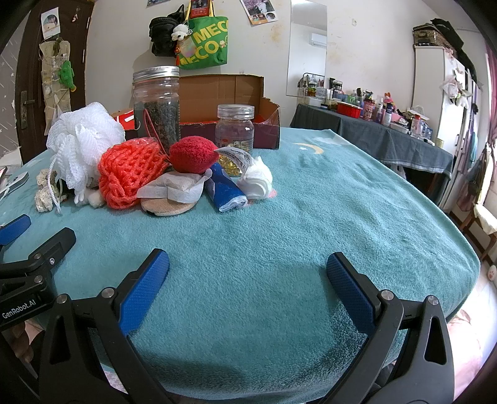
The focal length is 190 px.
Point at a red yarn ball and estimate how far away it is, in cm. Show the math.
Position in the image: (192, 154)
Endpoints: (192, 173), (195, 135)
Size in pixels = sqrt((195 - 192)^2 + (173 - 135)^2) = 38 px
Real size: about 3.2 cm
Distance = focal length * real size / size in pixels = 190 * 3.2 / 38 = 16.0 cm
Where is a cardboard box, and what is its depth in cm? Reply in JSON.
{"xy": [201, 93], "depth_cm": 46.6}
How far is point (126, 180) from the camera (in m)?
0.136
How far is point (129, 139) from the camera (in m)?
0.273
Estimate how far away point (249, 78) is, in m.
0.452
